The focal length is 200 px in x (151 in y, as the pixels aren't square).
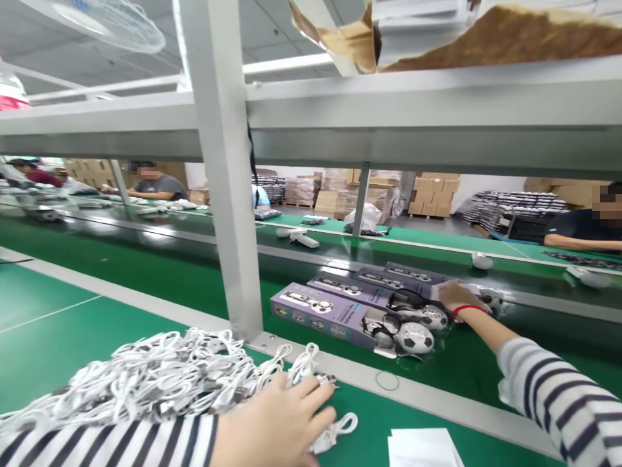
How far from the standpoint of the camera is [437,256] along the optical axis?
86.9cm

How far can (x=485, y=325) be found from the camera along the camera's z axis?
0.923 ft

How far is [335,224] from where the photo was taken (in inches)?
52.79

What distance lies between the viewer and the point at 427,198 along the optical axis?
4944 mm

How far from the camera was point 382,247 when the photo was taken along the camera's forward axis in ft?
3.48

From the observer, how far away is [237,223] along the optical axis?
28.9cm

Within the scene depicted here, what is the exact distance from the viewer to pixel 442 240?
107.7 centimetres

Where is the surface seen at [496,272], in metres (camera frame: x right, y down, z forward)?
(0.715, 0.203, 0.694)

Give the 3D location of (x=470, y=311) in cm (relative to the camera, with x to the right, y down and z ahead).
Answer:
(27.7, 18.1, 31.9)

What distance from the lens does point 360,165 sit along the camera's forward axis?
937 millimetres

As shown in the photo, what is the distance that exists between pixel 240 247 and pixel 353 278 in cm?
33.2

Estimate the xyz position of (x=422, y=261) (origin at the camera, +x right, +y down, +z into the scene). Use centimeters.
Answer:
(49.6, 16.4, 84.9)

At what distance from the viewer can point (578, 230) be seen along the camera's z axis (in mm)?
1012
